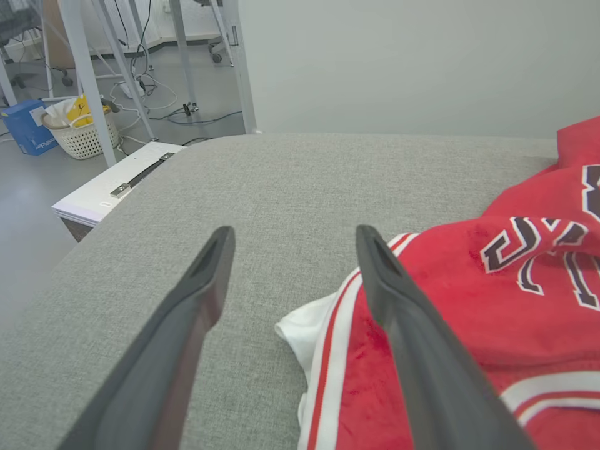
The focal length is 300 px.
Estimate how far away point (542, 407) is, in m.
0.142
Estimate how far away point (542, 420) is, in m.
0.139
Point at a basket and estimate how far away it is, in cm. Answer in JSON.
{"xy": [79, 139], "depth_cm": 121.7}
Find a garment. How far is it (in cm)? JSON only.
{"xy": [548, 277], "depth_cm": 19.0}
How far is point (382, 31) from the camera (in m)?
0.519
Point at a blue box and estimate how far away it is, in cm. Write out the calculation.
Position in the image: (31, 135)
Edge pixels: (19, 103), (41, 154)
Span in pixels = sqrt((41 - 19)**2 + (154 - 103)**2) = 56 px
Physical span ~ 22.3 cm
Distance from the camera = focal length * physical span / span in pixels = 300 * 22.3 / 56 = 119.5 cm
